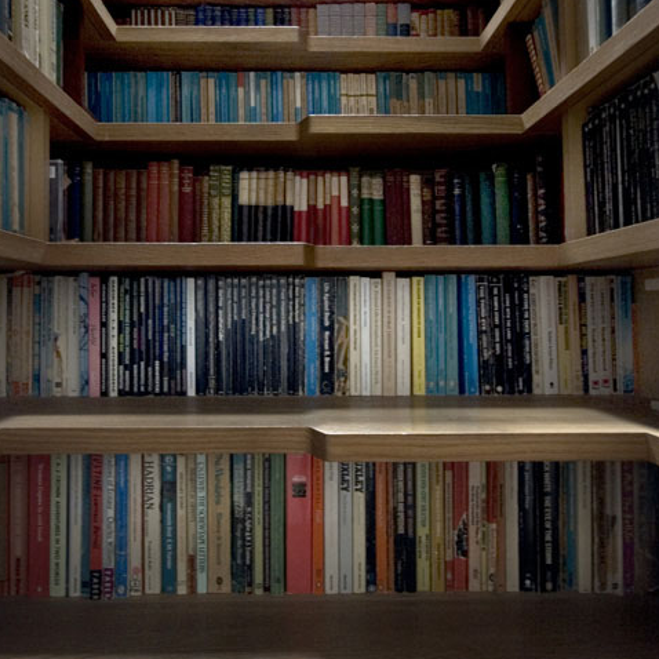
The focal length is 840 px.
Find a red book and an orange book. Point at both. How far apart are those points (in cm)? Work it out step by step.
Red book: at (39, 524), depth ≈ 115.6 cm
Orange book: at (317, 525), depth ≈ 117.2 cm
Offset across the image ≈ 38.5 cm
Depth offset = 117.2 - 115.6 = 1.6 cm
Straight-line distance = sqrt(offset across the image^2 + depth offset^2) = sqrt(38.5^2 + 1.6^2) = 38.5 cm
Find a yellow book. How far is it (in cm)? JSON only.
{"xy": [418, 334], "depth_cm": 124.0}
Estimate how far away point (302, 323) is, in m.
1.238
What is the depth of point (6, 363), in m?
1.220
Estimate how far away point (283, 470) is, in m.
1.171
